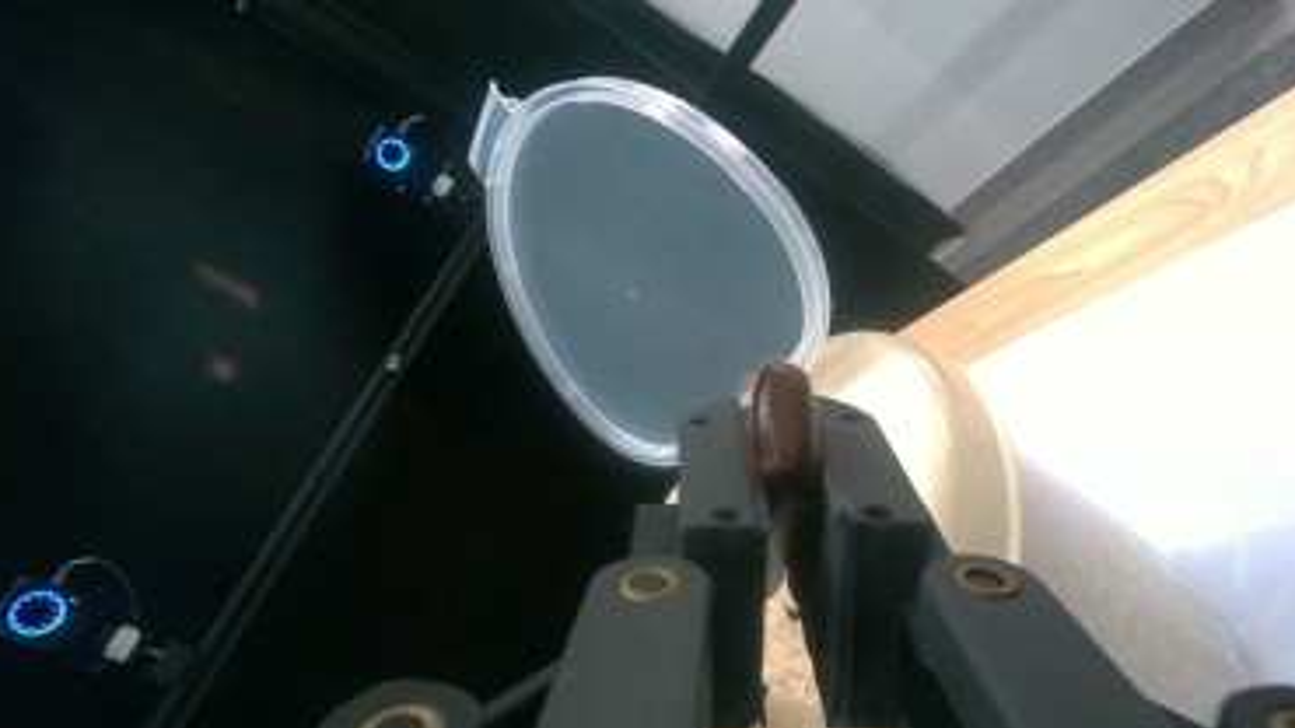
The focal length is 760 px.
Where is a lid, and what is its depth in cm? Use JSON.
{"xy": [656, 246], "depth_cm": 24.9}
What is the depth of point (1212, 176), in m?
0.39
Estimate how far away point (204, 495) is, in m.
1.07
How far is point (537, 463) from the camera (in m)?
1.35
